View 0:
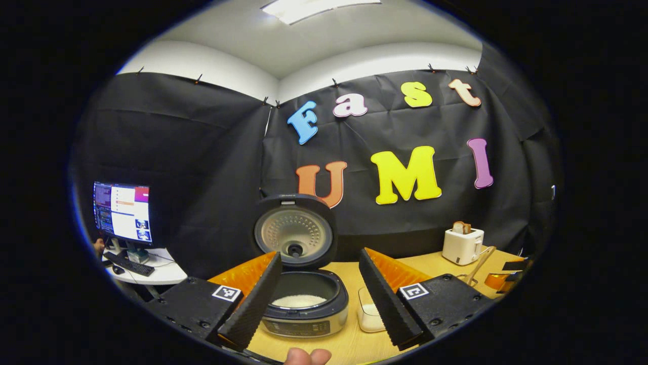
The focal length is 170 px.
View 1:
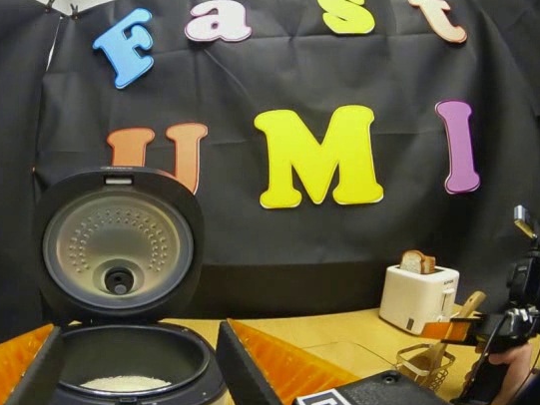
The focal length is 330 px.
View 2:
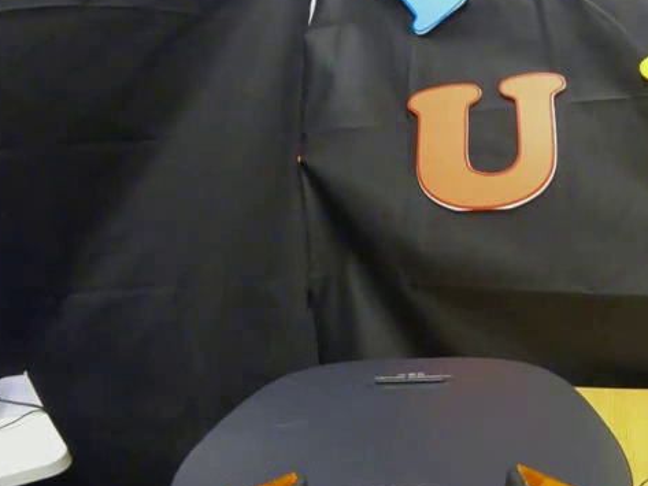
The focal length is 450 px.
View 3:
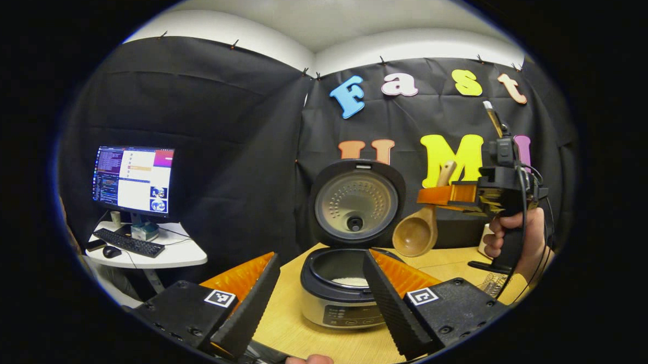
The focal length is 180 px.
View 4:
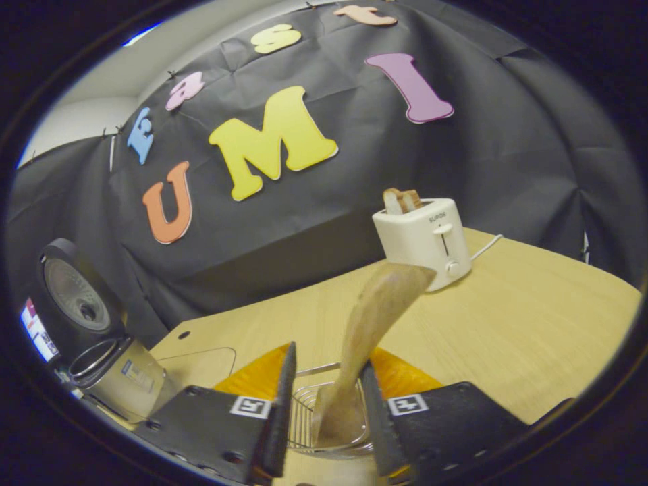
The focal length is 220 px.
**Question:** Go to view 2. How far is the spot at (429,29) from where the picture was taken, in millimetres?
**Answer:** Around 819 mm

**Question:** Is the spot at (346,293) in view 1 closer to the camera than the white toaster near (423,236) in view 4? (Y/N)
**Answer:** N

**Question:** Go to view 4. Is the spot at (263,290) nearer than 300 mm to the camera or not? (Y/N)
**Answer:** N

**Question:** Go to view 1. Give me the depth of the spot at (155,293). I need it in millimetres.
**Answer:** Around 391 mm

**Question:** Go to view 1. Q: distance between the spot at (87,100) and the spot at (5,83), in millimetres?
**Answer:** Around 301 mm

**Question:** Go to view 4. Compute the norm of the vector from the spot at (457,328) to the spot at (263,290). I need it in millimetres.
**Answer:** Around 586 mm

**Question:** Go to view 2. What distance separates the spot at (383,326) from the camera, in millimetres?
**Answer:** Around 851 mm

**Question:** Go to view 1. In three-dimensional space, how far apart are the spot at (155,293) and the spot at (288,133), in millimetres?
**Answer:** Around 592 mm

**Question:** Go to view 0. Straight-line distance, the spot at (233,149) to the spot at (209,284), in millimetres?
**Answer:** Around 1034 mm

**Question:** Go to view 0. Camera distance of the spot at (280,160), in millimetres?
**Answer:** Around 1036 mm

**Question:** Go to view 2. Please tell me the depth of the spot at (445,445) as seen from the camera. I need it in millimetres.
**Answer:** Around 166 mm

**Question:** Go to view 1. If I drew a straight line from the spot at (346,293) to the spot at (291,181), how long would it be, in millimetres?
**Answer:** Around 374 mm

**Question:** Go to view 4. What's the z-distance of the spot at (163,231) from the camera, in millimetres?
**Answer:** Around 712 mm

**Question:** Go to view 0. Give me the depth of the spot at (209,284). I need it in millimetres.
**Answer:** Around 61 mm

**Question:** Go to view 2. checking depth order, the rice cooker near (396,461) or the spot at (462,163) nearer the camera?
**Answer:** The rice cooker near (396,461)

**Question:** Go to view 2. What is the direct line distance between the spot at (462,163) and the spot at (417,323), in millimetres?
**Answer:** Around 347 mm

